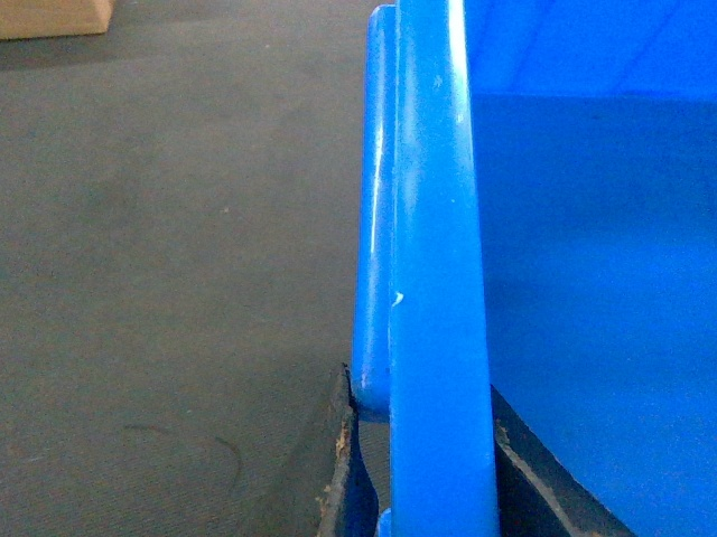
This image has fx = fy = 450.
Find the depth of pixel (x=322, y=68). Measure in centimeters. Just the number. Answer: 68.9
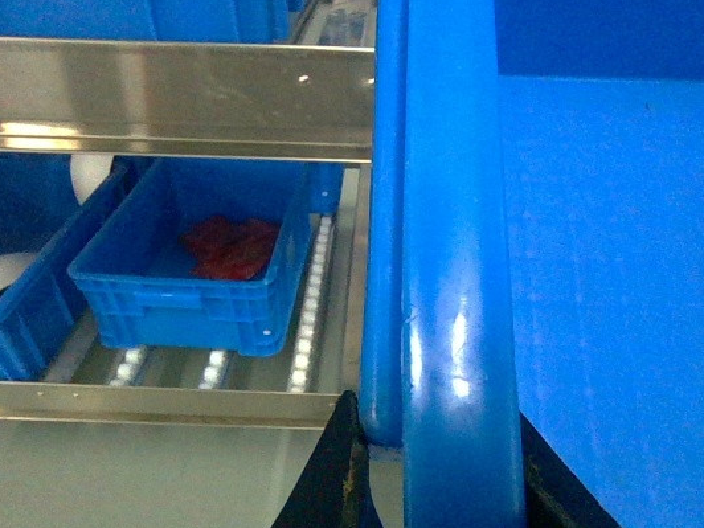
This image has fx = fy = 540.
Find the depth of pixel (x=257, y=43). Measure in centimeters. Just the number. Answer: 44.5
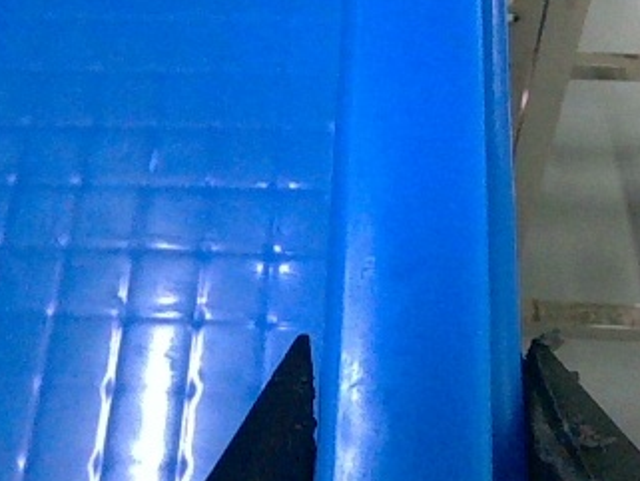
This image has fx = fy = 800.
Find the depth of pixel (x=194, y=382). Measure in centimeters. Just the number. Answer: 22.5
